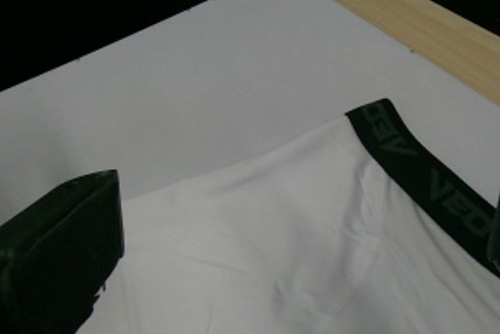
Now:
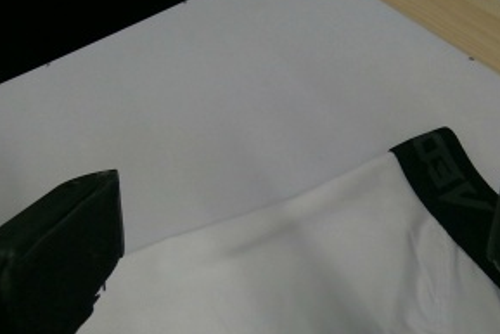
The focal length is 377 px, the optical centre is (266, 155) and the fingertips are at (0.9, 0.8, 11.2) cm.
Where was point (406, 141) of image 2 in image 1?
[357, 108]
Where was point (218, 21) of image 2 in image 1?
[216, 25]
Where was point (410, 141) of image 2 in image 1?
[360, 108]
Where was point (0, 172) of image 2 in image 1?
[49, 141]
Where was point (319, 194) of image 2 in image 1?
[291, 146]
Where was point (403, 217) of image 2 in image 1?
[353, 160]
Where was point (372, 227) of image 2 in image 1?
[330, 167]
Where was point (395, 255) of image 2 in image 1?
[346, 185]
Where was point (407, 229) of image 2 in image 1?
[355, 168]
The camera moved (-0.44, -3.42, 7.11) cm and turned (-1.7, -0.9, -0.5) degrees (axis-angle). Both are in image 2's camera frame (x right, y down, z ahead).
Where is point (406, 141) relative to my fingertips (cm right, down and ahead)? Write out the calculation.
In image 1: (357, 108)
Lens distortion: small
With the camera's turn undone = (357, 108) rotated by (1.7, 0.9, 0.5) degrees = (364, 97)
Shift in y = 97 - 141 = -44 px
Pixels from centre = 97 - 155 = -58 px
Depth = (focal length * move down - pixels from centre * move ahead) / shift = (377 * (-3.42) - (-58) * 7.11) / (-44) = (-1289.34 - (-412.38)) / (-44) = -876.96 / (-44) = 19.9 cm
Right of the camera = (x - centre x) * depth / focal length = (406 - 266) * 19.9 / 377 = 7.4 cm
Down from the camera = (y - centre y) * depth / focal length = (141 - 155) * 19.9 / 377 = -0.7 cm
Offset = (right, down, depth) - fingertips = (7.4, -0.7, 19.9) - (0.9, 0.8, 11.2) = (6.5, -1.5, 8.7) cm
Between the fingers? no
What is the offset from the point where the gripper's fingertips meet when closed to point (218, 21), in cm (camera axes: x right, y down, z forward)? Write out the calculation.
In image 1: (216, 25)
Lens distortion: small
With the camera's turn undone = (216, 25) rotated by (1.7, 0.9, 0.5) degrees = (223, 12)
Shift in y = 12 - 21 = -9 px, too small to triangulate
Depth by eye ~ 30.8 cm
Right of the camera = (x - centre x) * depth / focal length = (218 - 266) * 30.8 / 377 = -3.9 cm
Down from the camera = (y - centre y) * depth / focal length = (21 - 155) * 30.8 / 377 = -10.9 cm
Offset = (right, down, depth) - fingertips = (-3.9, -10.9, 30.8) - (0.9, 0.8, 11.2) = (-4.8, -11.7, 19.6) cm
Between the fingers? no
